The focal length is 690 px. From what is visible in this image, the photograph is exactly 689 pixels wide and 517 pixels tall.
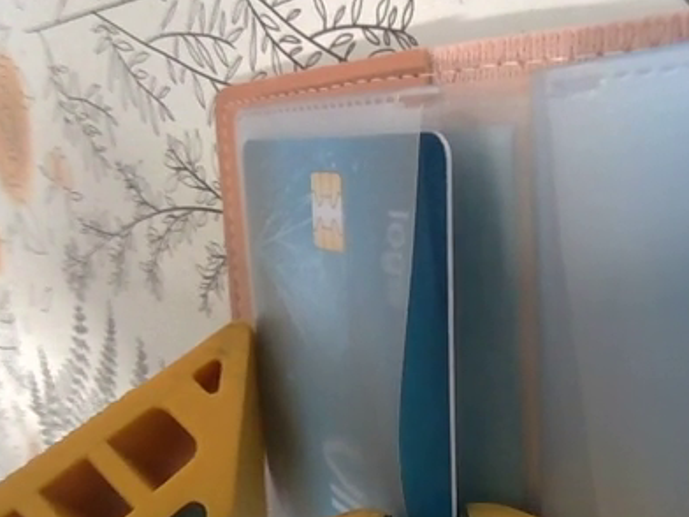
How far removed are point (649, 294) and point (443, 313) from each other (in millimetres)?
26

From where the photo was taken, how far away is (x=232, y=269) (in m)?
0.137

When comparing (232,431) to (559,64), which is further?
(232,431)

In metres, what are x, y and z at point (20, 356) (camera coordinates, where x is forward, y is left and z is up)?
(0.266, 0.118, -0.036)

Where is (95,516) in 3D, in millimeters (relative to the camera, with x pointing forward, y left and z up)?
(103, 36, -37)

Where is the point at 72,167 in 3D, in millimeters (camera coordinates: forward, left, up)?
(199, 73, 24)

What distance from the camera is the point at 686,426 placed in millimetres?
67

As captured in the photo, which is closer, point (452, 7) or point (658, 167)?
point (658, 167)

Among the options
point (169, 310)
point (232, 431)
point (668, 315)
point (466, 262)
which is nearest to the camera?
point (668, 315)

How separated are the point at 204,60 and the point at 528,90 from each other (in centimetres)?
7.9

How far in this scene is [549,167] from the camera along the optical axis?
0.256 feet

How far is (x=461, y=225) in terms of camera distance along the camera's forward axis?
3.47 inches

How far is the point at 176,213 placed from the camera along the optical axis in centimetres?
15.6

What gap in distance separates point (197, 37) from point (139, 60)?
0.085 feet

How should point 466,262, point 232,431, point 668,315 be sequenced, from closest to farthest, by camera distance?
point 668,315 → point 466,262 → point 232,431

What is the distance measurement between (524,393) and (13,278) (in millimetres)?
222

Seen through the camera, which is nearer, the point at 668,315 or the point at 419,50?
the point at 668,315

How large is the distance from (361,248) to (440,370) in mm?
21

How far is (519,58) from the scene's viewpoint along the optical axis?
83 mm

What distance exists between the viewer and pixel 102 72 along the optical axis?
175 mm

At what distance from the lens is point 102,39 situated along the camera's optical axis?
0.173 metres

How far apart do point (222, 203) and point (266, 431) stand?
0.149 feet

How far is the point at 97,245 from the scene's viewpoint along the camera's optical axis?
19.4 centimetres
